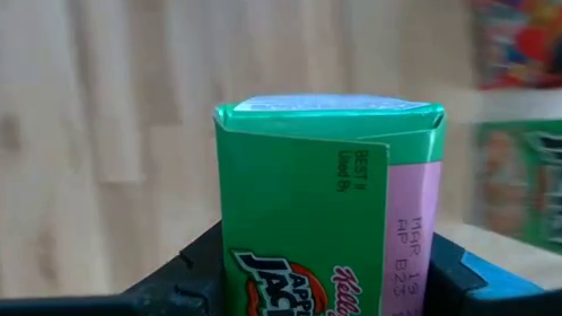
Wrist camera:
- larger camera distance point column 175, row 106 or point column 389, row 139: Point column 175, row 106
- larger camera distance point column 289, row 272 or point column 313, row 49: Point column 313, row 49
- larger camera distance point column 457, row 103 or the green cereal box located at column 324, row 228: Point column 457, row 103
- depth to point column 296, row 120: 62 millimetres
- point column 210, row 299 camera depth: 63 millimetres
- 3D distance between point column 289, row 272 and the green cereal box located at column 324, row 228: 11 millimetres
